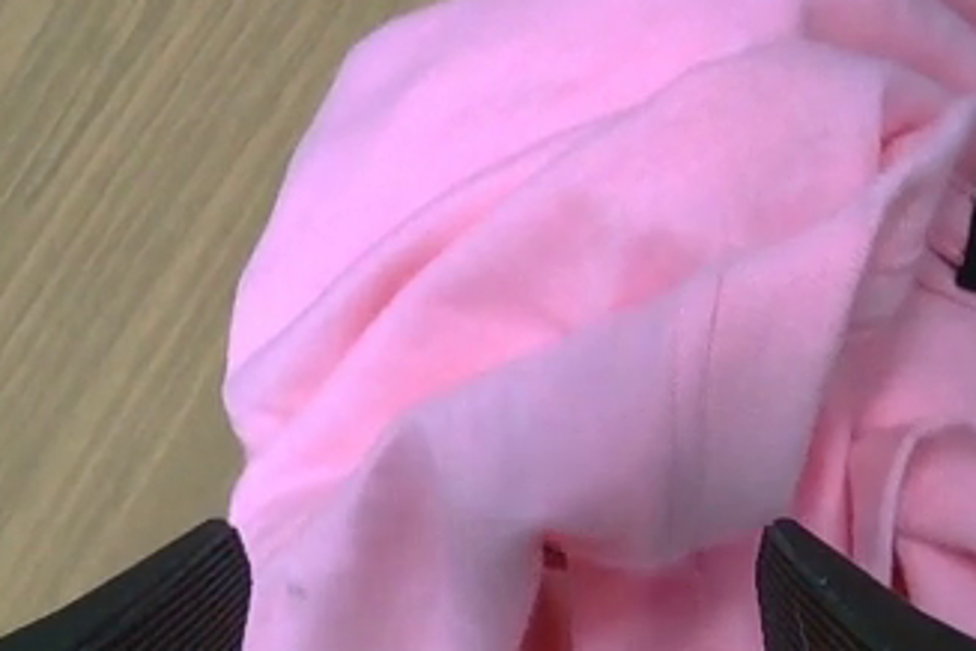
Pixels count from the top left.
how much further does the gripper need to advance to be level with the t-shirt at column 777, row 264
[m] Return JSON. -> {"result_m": 0.015}
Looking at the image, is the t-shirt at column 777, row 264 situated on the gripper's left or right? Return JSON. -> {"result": "right"}
